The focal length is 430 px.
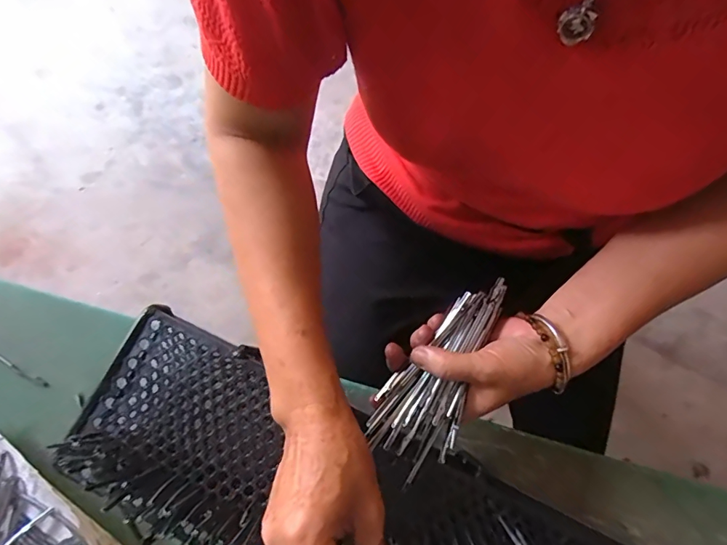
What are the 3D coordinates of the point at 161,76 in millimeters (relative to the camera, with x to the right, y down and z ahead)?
(-559, -543, 1201)

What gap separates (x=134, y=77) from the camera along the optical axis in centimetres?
119.2

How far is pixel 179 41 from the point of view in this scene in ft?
3.968

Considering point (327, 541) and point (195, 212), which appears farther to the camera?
point (195, 212)

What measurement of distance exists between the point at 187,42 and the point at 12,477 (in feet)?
3.824

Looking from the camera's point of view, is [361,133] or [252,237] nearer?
[252,237]

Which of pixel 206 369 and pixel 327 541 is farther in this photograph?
pixel 206 369

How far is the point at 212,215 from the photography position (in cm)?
111.1

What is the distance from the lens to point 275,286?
29.9cm

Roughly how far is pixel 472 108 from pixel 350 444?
0.224 meters

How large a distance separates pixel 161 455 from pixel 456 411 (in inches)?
9.31

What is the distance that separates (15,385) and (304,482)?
0.370 m

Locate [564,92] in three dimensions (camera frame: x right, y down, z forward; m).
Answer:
(0.115, -0.103, 0.248)

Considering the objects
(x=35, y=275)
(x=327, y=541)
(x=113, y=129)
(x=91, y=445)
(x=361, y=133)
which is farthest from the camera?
(x=113, y=129)

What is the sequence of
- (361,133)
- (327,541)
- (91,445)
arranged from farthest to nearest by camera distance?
(361,133), (91,445), (327,541)

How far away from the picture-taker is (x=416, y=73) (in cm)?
26.5

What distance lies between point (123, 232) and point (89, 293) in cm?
17.0

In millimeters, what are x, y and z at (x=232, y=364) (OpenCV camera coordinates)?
(-109, 76, 359)

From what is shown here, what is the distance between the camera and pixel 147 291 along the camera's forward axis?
107.4 cm

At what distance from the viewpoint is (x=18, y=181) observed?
111.8 centimetres

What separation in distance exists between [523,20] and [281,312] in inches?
8.58

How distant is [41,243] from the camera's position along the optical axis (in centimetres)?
107.5

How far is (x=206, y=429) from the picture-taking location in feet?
1.155
